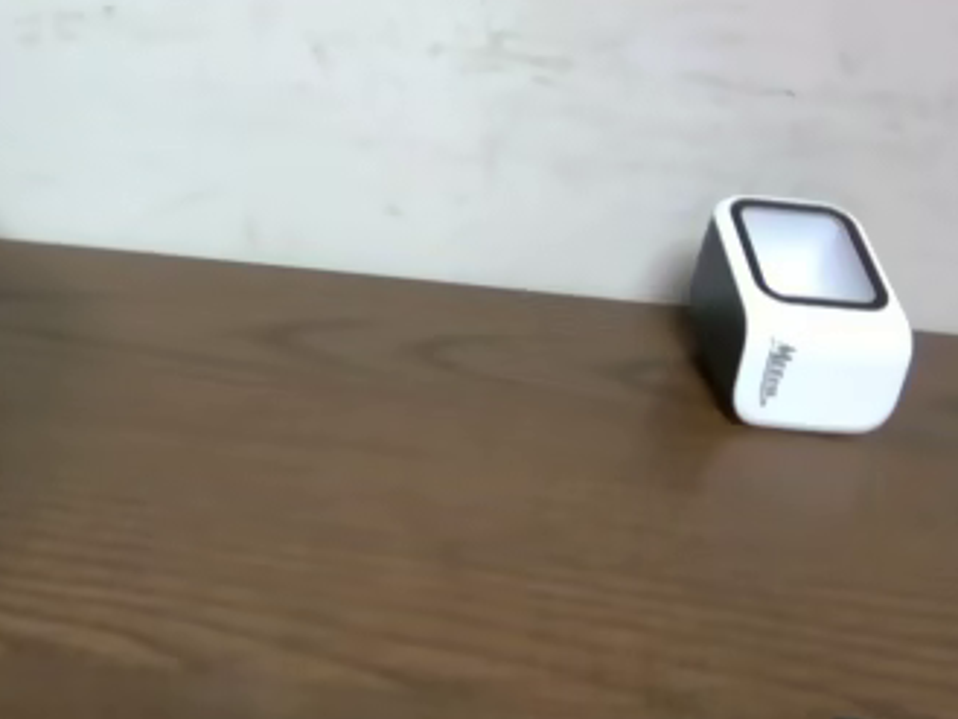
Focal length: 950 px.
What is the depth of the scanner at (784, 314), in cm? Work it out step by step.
Physical span ≈ 11.7 cm
Edge pixels: (685, 306), (908, 324)
Span in the image = √((908 − 685)² + (324 − 306)²) = 224 px
Distance from the camera = focal length × physical span / span in the image = 950 × 11.7 / 224 = 49.6 cm
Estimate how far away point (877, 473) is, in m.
0.46
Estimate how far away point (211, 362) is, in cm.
49.7
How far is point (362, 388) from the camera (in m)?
0.49
